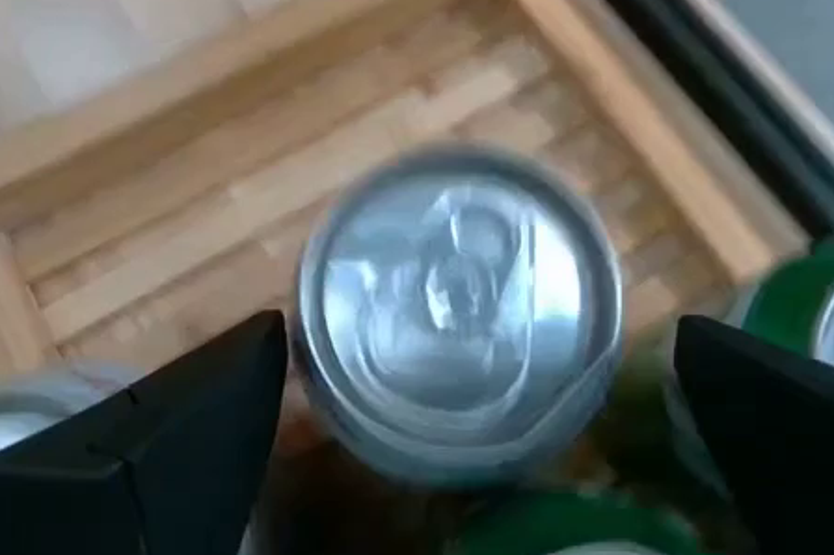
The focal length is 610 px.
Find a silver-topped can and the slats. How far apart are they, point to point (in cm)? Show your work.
Silver-topped can: at (457, 317), depth ~ 10.3 cm
Slats: at (298, 140), depth ~ 24.0 cm
Offset in the image plane ~ 7.8 cm
Depth offset = 24.0 - 10.3 = 13.7 cm
Distance = sqrt(offset in the image plane**2 + depth offset**2) = sqrt(7.8**2 + 13.7**2) = 15.8 cm
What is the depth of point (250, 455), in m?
0.088
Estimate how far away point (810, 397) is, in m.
0.074
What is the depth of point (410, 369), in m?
0.101
